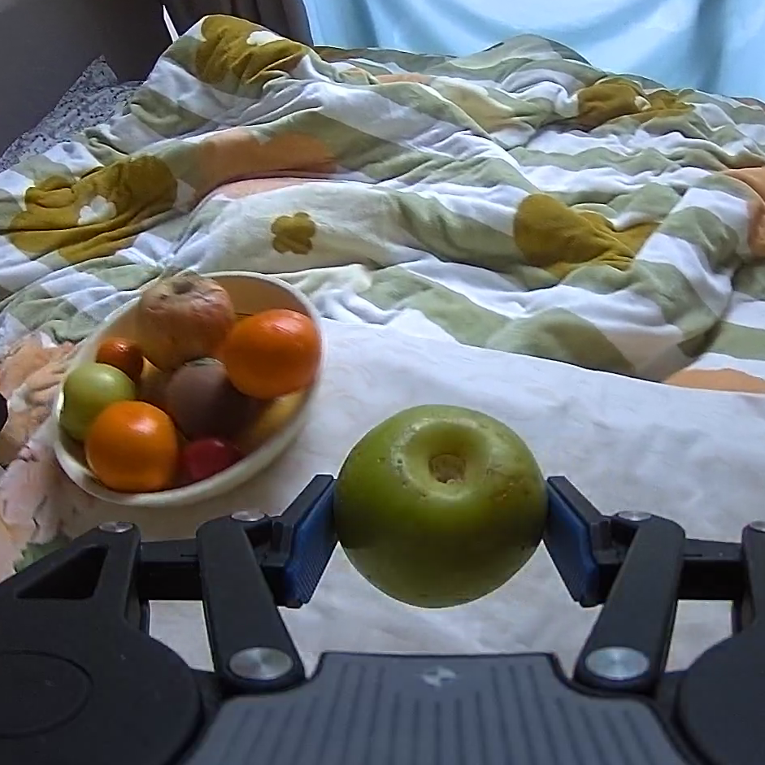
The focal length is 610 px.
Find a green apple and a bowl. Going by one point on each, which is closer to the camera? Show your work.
Green apple: at (439, 499), depth: about 11.4 cm
Bowl: at (254, 293), depth: about 42.2 cm
Comparison: 11.4 < 42.2
Closer to the camera: green apple
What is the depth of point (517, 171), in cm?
79.4
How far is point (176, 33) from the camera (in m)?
1.446
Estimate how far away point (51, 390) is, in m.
0.677
